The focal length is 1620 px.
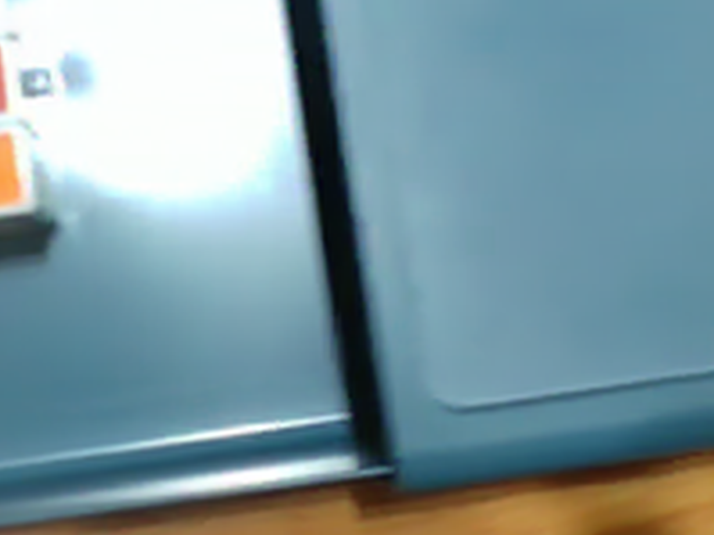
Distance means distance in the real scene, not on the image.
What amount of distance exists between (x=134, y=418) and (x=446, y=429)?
0.317ft

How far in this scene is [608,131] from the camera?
0.34 m

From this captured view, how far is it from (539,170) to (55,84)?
12.5 cm

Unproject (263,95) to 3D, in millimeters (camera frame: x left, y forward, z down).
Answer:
(23, 398, -42)

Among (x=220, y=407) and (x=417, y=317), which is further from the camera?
(x=220, y=407)

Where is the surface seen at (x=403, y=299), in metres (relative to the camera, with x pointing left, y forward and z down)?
(-0.009, 0.325, 0.006)

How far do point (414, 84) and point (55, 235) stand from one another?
4.21 inches

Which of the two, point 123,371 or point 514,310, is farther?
point 123,371

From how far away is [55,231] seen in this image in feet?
1.28

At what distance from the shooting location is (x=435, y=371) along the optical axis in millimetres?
327

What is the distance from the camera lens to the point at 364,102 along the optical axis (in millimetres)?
325

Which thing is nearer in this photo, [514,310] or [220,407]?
[514,310]

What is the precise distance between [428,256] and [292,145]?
0.08m

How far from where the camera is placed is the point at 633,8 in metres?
0.34

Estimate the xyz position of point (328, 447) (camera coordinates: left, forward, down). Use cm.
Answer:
(0.7, 39.0, 4.3)

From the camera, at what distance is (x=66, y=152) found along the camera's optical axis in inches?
15.35

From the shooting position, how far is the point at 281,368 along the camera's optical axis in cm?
39.5

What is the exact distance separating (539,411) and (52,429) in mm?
124

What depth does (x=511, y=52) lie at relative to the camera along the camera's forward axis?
0.33m

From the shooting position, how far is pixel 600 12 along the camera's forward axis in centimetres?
33.7

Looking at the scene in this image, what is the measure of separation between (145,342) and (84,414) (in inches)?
0.90
